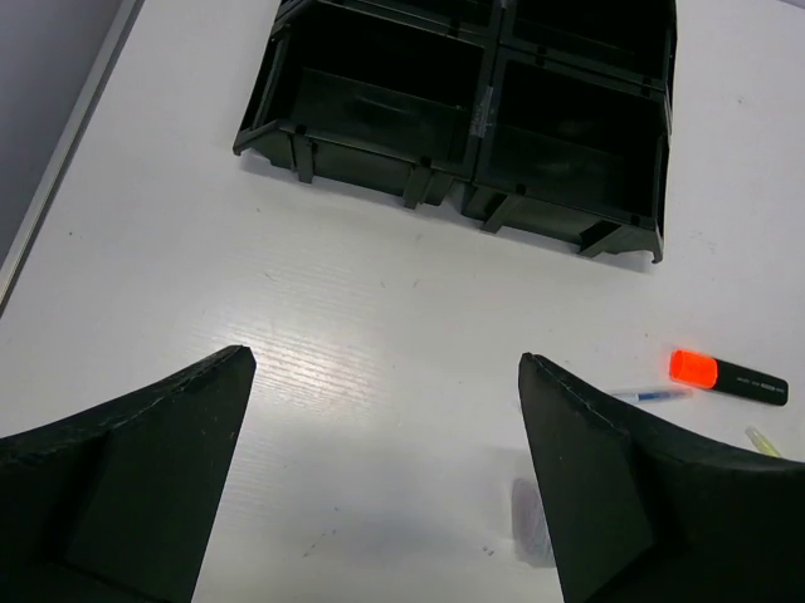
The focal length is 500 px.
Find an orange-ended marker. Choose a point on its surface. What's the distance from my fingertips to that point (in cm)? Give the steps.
Where the fingertips would meet: at (382, 361), depth ≈ 14.9 cm
Orange-ended marker: at (702, 371), depth ≈ 40.9 cm
Forward = object depth − fingertip depth = 40.9 − 14.9 = 26.0 cm
Right of the fingertips ≈ 25.7 cm
Down from the fingertips ≈ 3.8 cm
Straight-line distance = √(forward² + right² + down²) = √(26.0² + 25.7² + 3.8²) = 36.8 cm
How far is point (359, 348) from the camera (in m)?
0.388
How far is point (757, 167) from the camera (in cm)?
48.4
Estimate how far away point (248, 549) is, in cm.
34.7
